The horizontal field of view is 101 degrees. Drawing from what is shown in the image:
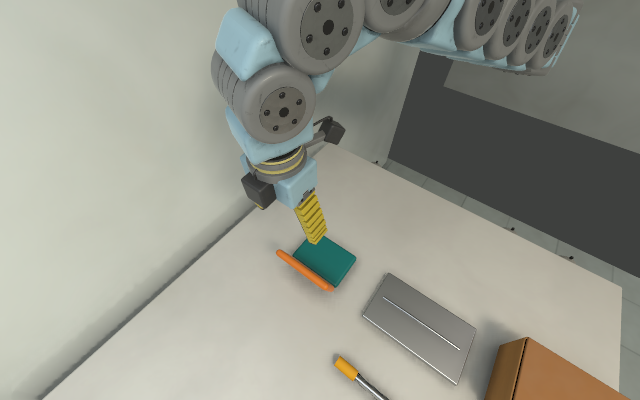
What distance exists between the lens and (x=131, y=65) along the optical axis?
1.319 ft

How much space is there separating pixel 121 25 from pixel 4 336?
1.768ft

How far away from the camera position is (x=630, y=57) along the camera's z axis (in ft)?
6.444

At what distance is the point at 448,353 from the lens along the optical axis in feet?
1.814

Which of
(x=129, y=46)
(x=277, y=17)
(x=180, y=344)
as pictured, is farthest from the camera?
(x=180, y=344)

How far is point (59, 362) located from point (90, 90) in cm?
57.1

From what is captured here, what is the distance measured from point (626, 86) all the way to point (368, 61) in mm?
2460

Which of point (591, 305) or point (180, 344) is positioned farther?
point (591, 305)

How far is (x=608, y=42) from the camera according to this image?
198.2 cm

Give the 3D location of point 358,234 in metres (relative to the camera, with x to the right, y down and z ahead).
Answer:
(0.107, 0.096, 0.736)

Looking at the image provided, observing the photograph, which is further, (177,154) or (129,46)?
(177,154)

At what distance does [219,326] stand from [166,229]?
0.252 metres

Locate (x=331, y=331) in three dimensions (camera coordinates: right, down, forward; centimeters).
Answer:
(2.5, 29.0, 58.5)

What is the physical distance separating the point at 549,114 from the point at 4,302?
11.422ft

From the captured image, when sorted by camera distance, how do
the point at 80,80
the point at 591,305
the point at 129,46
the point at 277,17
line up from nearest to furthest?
the point at 277,17, the point at 80,80, the point at 129,46, the point at 591,305

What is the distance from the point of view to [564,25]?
1.218 feet

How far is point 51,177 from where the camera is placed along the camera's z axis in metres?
0.389

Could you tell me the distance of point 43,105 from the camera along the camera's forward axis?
1.131 feet

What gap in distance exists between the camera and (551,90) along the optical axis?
7.731 ft

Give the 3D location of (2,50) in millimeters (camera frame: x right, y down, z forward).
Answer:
(-354, -167, 296)

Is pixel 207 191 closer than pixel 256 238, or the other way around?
pixel 207 191

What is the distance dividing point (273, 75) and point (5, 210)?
17.62 inches

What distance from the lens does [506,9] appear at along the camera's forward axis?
276mm
